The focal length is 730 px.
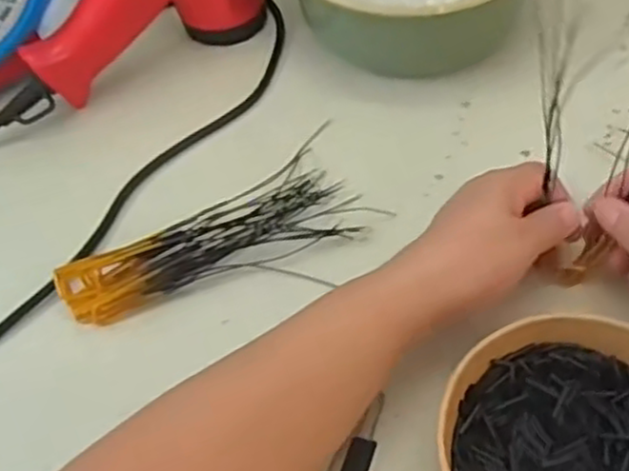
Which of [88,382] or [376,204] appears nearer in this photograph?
[88,382]

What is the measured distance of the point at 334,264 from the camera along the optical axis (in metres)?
0.479

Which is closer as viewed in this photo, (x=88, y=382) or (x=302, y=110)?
(x=88, y=382)

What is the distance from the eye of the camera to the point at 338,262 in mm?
479

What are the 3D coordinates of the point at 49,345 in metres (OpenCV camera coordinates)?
(-0.155, 0.068, 0.465)

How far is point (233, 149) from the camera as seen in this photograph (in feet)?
1.835

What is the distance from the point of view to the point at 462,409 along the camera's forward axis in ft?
1.254

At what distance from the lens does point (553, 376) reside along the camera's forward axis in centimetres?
38.1

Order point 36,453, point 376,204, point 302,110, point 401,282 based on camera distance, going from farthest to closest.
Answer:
point 302,110 > point 376,204 > point 36,453 > point 401,282

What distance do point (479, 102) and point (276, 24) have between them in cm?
19.3

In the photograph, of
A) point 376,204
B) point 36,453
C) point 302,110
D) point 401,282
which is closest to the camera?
point 401,282

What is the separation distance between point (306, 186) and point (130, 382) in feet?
0.569

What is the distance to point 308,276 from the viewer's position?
477 millimetres

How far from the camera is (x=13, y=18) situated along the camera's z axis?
0.589 metres

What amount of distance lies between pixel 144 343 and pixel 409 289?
0.594 ft

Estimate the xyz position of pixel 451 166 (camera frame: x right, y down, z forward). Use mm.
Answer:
(100, -50, 521)

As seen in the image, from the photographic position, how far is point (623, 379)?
37.1cm

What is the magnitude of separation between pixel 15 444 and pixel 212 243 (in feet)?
0.525

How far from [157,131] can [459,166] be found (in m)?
0.270

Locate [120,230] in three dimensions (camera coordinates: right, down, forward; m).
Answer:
(-0.128, -0.002, 0.525)

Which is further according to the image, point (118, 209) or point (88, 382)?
point (118, 209)

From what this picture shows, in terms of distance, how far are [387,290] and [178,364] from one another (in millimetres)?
156

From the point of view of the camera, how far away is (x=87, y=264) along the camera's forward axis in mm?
474
